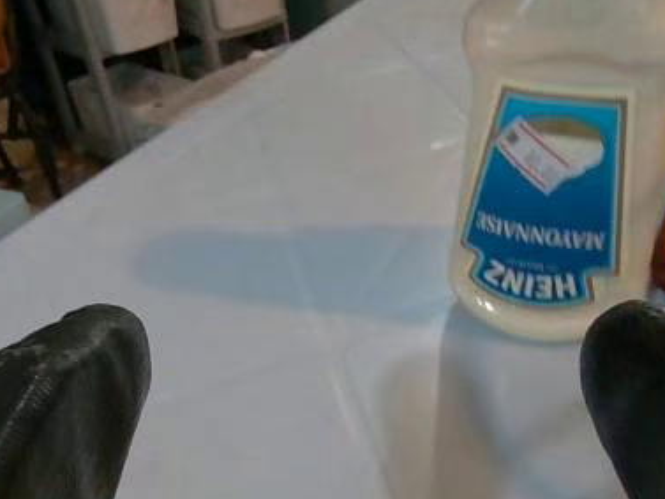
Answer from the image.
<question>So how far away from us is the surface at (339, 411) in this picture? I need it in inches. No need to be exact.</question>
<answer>9</answer>
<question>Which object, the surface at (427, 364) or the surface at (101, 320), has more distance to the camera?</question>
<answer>surface at (427, 364)</answer>
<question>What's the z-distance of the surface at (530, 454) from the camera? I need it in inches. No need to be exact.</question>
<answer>8</answer>
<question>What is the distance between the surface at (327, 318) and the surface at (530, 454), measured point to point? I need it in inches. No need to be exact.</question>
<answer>4</answer>
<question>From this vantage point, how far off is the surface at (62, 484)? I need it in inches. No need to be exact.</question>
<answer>3</answer>
